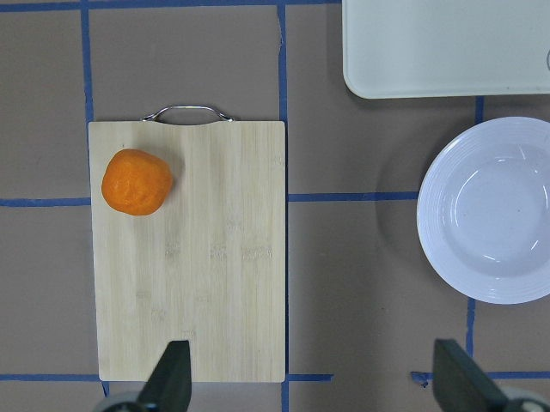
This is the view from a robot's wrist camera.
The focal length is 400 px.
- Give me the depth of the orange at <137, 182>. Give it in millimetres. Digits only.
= 424
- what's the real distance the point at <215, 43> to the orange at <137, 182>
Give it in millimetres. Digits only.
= 200
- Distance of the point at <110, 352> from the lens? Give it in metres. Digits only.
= 0.52
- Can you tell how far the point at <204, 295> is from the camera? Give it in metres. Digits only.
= 0.51
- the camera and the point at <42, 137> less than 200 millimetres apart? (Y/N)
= N
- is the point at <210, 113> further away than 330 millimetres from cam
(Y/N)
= Y
